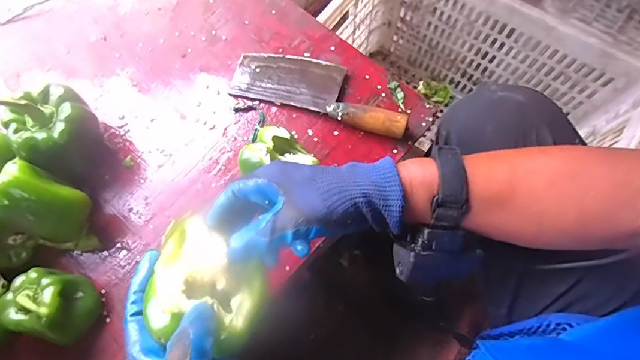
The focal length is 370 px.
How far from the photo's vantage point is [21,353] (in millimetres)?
383

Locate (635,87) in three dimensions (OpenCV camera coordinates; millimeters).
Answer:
(518, -152, 633)

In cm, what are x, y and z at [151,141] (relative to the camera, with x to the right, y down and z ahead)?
(-22.7, -5.1, 48.0)

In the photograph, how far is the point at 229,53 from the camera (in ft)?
1.73

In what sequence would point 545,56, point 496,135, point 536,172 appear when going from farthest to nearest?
point 545,56
point 496,135
point 536,172

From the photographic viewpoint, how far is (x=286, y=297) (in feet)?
2.48

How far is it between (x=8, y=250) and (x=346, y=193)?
397mm

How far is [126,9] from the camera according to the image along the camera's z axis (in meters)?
0.55

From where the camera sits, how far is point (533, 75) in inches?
28.63

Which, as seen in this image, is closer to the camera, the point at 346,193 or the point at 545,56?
the point at 346,193

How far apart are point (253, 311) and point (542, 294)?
28.8cm

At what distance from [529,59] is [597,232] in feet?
1.69

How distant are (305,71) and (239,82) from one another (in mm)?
94

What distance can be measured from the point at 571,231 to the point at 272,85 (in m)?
0.38

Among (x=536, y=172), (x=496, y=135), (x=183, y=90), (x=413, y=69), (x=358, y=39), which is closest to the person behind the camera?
(x=536, y=172)

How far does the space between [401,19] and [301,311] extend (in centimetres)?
66.8

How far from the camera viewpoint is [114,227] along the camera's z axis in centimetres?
44.3

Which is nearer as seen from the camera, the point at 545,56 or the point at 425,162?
the point at 425,162

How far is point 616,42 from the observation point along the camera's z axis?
61.6cm

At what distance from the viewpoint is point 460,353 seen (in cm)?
68.9

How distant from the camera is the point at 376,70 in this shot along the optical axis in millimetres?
517

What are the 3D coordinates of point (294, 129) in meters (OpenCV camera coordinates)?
(-0.035, -0.068, 0.491)

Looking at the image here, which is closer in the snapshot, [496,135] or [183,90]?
[496,135]
